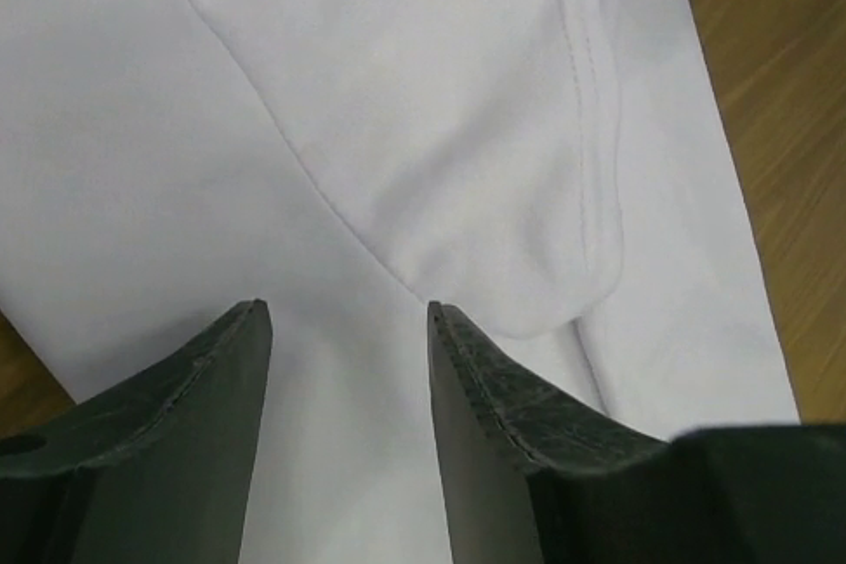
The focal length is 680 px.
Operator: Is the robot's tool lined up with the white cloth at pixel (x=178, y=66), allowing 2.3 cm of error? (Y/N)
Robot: N
